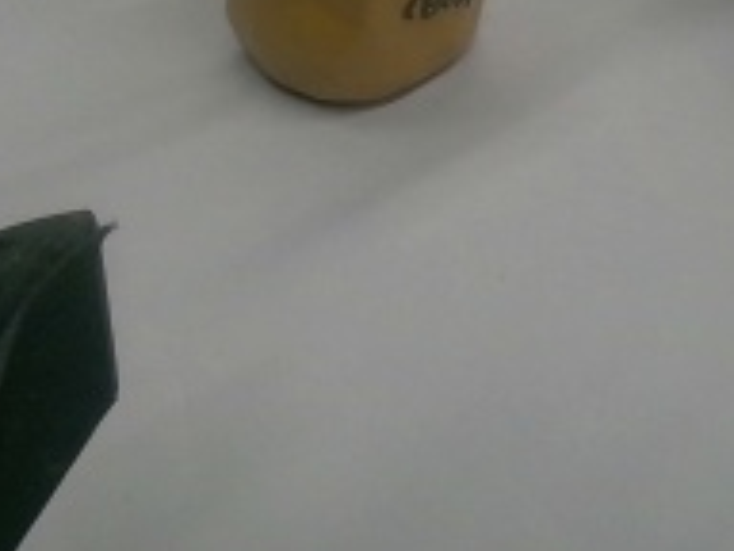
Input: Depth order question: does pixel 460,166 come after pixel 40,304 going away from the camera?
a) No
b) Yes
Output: b
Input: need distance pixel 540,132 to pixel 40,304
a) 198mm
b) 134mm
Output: a
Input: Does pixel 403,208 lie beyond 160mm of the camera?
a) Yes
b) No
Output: a
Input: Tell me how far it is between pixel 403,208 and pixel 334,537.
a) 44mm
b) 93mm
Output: b
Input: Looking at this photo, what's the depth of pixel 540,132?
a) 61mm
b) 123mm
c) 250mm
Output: c
